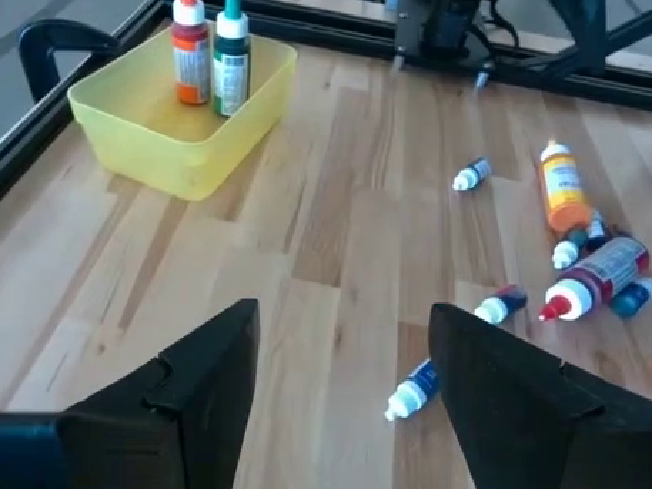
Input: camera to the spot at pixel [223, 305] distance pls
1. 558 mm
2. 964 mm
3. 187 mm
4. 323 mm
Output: 4
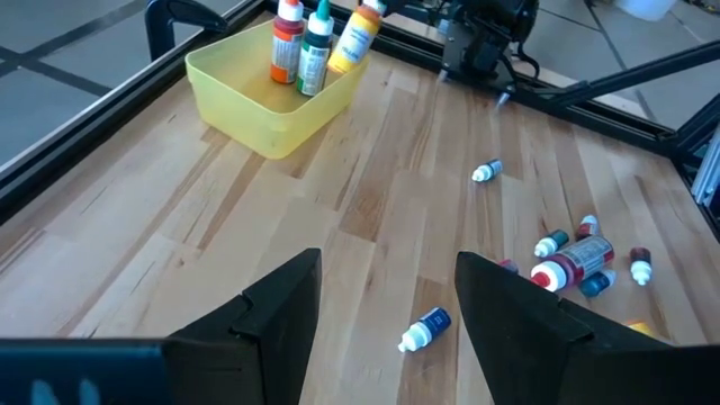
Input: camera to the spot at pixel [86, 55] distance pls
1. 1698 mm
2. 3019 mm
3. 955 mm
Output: 1
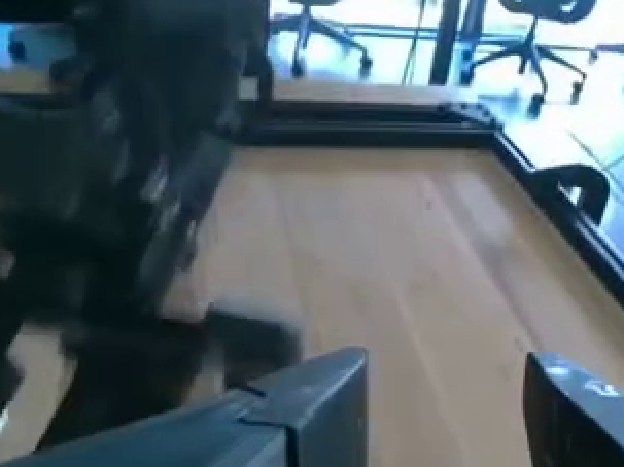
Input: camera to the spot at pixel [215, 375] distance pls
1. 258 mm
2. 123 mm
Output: 1
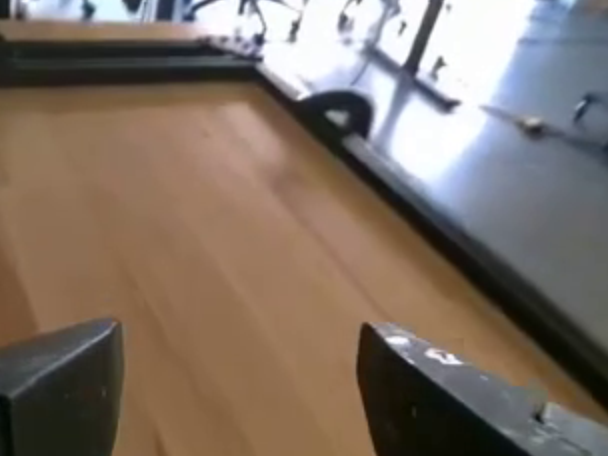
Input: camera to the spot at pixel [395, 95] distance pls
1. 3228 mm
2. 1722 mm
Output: 1
